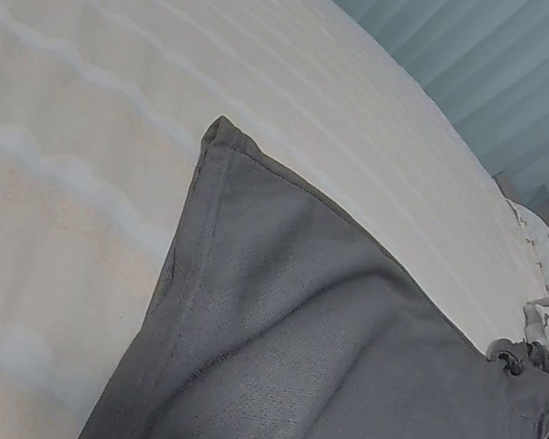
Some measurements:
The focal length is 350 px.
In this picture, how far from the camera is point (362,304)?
8.9 inches

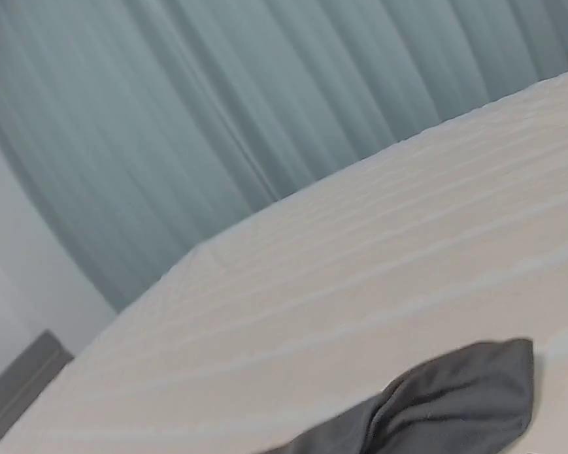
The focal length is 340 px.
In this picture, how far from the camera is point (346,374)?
7.8 inches

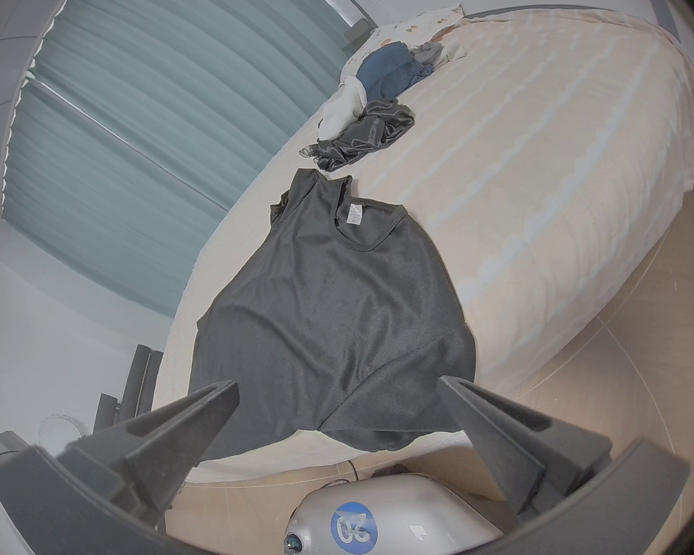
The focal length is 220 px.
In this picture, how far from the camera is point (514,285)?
5.9 inches

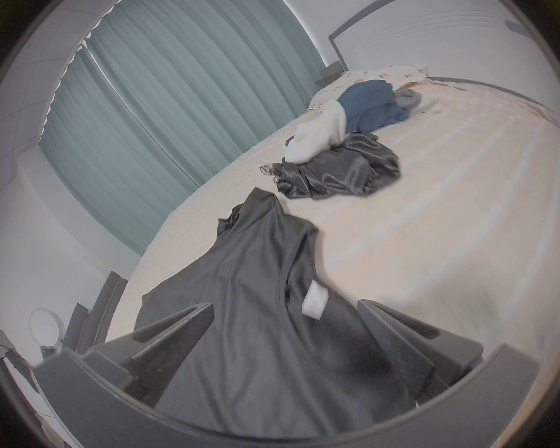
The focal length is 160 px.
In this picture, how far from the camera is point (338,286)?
6.2 inches

